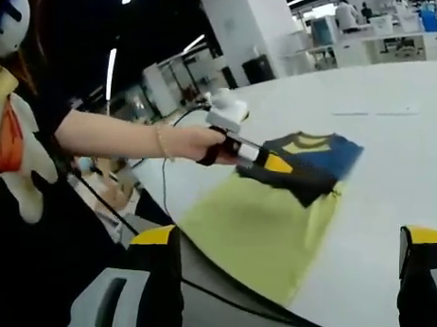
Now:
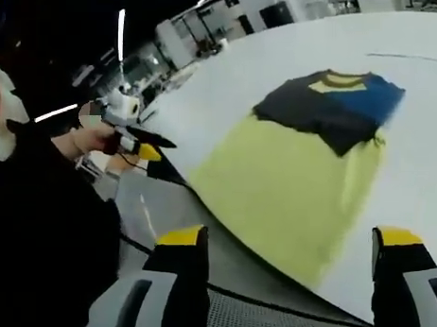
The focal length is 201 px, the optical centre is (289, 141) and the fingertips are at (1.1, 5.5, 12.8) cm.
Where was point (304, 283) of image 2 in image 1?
[277, 303]
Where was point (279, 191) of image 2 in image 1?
[257, 235]
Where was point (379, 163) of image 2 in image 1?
[336, 212]
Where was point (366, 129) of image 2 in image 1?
[327, 184]
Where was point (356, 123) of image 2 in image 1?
[319, 179]
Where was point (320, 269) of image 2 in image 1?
[289, 292]
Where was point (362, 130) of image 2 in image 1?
[324, 185]
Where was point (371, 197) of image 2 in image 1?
[329, 239]
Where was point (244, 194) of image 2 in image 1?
[228, 238]
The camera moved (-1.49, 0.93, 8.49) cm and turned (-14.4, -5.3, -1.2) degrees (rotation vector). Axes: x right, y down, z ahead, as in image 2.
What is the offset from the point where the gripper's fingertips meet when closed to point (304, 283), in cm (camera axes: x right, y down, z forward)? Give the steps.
Same point in image 1: (277, 303)
Lens distortion: too large to triangulate
Depth by eye ~ 19.3 cm
Right of the camera ~ 1.7 cm
Down from the camera ~ 16.8 cm
Offset = (right, down, depth) - fingertips = (1.7, 16.8, 19.3) - (1.1, 5.5, 12.8) = (0.6, 11.3, 6.5) cm
Between the fingers? no
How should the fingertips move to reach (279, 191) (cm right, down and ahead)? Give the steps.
Same point in image 1: (257, 235)
Lens distortion: too large to triangulate
Depth by eye ~ 31.0 cm
Right of the camera = (x - centre x) * depth / focal length = (279 - 289) * 31.0 / 201 = -1.5 cm
Down from the camera = (y - centre y) * depth / focal length = (191 - 141) * 31.0 / 201 = 7.7 cm
Offset = (right, down, depth) - fingertips = (-1.5, 7.7, 31.0) - (1.1, 5.5, 12.8) = (-2.6, 2.2, 18.2) cm
Between the fingers? no
